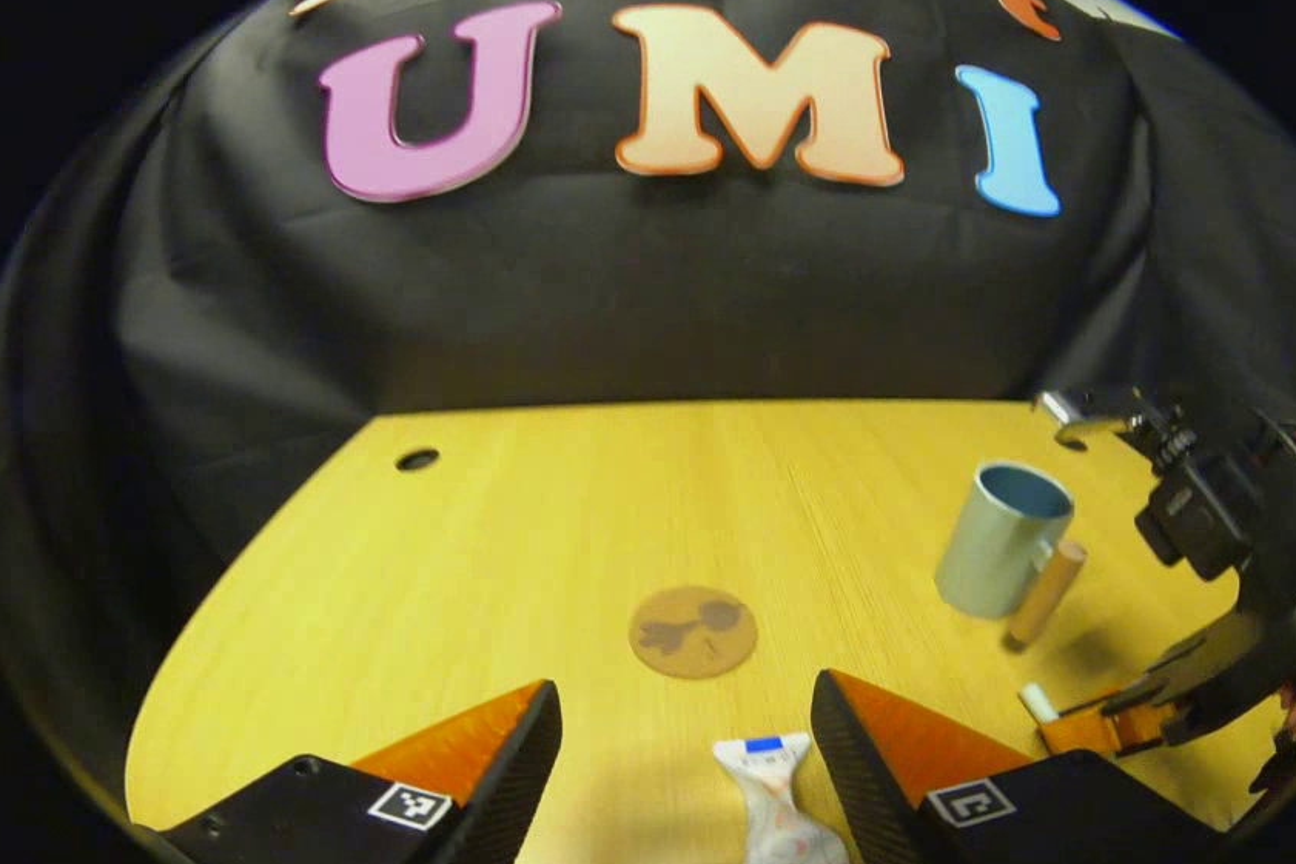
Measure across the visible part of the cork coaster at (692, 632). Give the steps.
Actual span ~ 7.3 cm
Edge pixels: (629, 632), (755, 632)
Span in pixels = 755 - 629 = 126 px
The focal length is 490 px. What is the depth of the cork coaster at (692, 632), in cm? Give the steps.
Depth = focal length * actual span / span in pixels = 490 * 7.3 / 126 = 28.4 cm
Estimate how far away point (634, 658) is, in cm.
25.8
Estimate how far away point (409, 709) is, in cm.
22.1
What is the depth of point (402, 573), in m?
0.33
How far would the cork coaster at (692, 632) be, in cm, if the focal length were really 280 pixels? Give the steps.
Depth = focal length * actual span / span in pixels = 280 * 7.3 / 126 = 16.2 cm
